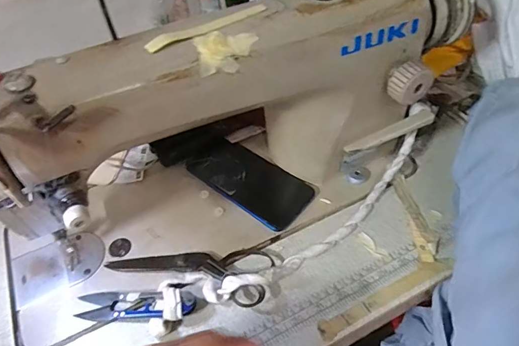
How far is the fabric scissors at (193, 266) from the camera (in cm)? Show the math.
Opposite edges: (112, 261), (261, 302)
True size across the line of sight ≈ 15.4 cm
Size in pixels = √((261 − 112)² + (302 − 261)²) = 155 px
Focal length ≈ 400 px
Distance from the camera = focal length × true size ÷ size in pixels = 400 × 15.4 ÷ 155 = 39.7 cm
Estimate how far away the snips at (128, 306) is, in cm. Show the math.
Opposite edges: (76, 314), (193, 311)
True size across the line of sight ≈ 11.3 cm
Size in pixels = √((193 − 76)² + (314 − 311)²) = 117 px
Distance from the camera = focal length × true size ÷ size in pixels = 400 × 11.3 ÷ 117 = 38.6 cm
